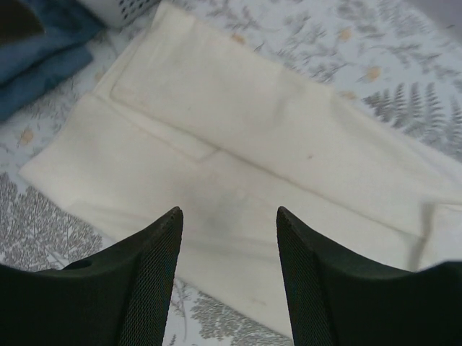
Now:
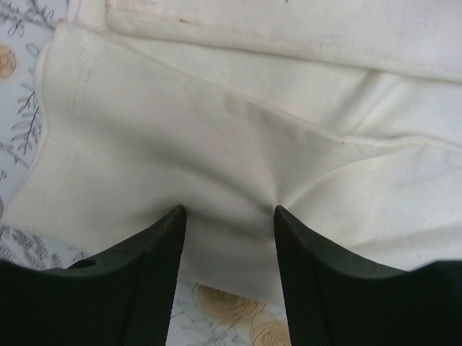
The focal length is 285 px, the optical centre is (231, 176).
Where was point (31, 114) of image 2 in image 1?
out of view
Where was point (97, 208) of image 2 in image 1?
out of view
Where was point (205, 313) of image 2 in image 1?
out of view
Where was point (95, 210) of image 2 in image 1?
out of view
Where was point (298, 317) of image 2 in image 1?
on the gripper
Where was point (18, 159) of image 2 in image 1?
out of view
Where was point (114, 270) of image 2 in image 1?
on the gripper
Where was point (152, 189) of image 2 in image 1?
out of view
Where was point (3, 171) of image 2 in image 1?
out of view
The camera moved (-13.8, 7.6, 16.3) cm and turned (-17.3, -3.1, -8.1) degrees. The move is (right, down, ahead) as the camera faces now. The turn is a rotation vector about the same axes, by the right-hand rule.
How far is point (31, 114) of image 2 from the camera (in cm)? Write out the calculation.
Match in image 1: out of view, so can't triangulate
Depth by eye: about 14.6 cm
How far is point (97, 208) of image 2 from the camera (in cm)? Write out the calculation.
Match in image 1: out of view, so can't triangulate
Depth by eye: about 15.4 cm
